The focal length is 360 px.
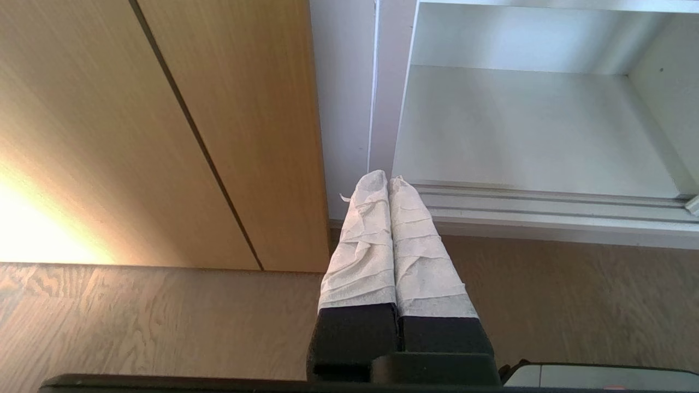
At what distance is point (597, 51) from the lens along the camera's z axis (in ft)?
3.64

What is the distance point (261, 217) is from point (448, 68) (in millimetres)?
870

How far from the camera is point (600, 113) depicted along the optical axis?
3.484 feet

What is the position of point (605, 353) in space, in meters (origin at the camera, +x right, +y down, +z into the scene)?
(0.537, 0.323, 0.747)

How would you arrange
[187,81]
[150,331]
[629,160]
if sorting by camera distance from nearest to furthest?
1. [187,81]
2. [150,331]
3. [629,160]

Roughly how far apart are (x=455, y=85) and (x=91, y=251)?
3.479 ft

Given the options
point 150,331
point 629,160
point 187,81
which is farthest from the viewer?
point 629,160

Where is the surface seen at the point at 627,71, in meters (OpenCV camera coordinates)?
(0.907, -0.426, 1.162)

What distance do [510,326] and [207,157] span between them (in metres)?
0.70

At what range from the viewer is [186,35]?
1.123 feet

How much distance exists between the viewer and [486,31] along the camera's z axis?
1074 millimetres

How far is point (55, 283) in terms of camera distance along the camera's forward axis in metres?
0.80

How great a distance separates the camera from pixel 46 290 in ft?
2.58

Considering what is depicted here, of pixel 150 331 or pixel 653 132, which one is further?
pixel 653 132

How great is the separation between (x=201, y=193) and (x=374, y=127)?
0.30m

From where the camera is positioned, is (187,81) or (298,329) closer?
(187,81)

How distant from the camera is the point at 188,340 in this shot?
2.386 feet

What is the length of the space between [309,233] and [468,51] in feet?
2.77

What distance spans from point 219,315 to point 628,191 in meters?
1.03

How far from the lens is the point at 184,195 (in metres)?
0.56

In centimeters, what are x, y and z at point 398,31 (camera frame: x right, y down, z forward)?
(6.3, -22.4, 46.9)

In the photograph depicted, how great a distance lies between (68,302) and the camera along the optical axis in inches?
30.33
